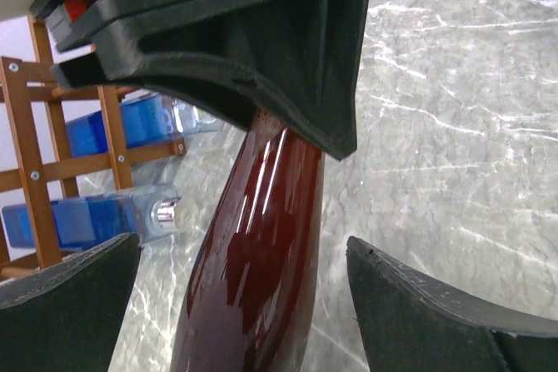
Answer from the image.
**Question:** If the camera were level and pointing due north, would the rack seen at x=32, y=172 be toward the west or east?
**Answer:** west

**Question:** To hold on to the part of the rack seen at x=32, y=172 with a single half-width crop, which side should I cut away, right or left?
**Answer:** right

